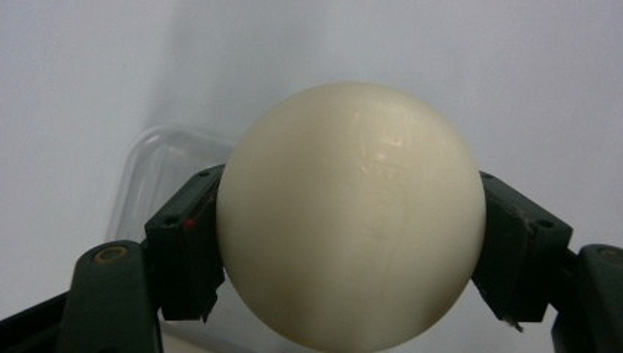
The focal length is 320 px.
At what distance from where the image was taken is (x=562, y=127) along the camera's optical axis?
0.139 meters

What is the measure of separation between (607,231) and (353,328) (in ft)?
0.461

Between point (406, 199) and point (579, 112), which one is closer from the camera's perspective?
point (406, 199)

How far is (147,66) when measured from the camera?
0.156 m

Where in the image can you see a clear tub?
(157, 166)

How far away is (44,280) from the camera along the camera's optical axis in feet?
0.557

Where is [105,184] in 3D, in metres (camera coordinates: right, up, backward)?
(-0.106, -0.004, -0.162)

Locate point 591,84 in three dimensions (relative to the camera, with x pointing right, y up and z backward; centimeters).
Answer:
(12.1, 4.0, -13.7)

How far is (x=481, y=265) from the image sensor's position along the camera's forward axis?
0.082m

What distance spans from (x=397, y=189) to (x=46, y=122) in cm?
18.6

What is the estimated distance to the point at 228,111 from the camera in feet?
0.504

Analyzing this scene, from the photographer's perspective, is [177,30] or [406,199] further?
[177,30]

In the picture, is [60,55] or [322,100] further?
[60,55]

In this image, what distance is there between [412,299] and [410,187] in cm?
2.5

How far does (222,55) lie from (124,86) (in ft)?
0.174

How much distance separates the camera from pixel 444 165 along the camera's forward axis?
7.1 centimetres

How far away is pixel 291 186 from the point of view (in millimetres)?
69

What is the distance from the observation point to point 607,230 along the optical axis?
0.140m
